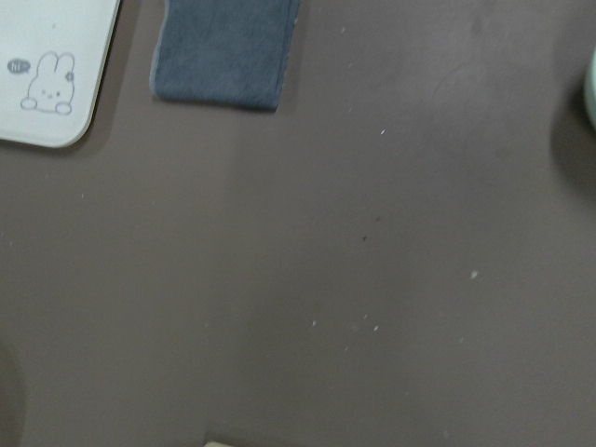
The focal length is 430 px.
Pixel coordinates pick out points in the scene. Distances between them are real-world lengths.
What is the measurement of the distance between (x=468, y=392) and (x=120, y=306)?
30.4cm

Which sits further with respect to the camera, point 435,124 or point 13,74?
point 13,74

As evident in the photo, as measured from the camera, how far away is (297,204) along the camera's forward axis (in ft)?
1.224

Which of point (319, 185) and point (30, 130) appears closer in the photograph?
point (319, 185)

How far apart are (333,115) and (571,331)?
25.4 cm

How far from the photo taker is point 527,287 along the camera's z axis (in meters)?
0.332

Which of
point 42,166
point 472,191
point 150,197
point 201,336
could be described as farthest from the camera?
point 42,166

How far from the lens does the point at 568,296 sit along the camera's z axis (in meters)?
0.326

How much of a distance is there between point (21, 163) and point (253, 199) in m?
0.245

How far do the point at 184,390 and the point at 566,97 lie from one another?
397mm

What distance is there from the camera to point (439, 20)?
370 mm

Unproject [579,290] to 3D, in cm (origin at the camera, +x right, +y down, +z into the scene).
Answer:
(21.2, 5.1, 32.5)

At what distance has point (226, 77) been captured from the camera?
1.279 ft

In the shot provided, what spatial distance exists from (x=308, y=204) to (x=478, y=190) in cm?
13.8

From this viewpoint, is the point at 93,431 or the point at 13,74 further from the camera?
the point at 13,74

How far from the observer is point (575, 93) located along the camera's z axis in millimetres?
341

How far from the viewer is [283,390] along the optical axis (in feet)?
1.166

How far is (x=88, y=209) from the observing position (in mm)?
410

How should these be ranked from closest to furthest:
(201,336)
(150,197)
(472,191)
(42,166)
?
(472,191), (201,336), (150,197), (42,166)

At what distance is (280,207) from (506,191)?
0.604 feet

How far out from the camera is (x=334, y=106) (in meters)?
0.377

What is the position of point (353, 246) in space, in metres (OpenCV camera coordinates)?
(0.045, 0.020, 0.360)

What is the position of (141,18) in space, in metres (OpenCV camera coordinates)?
(-0.156, -0.202, 0.425)
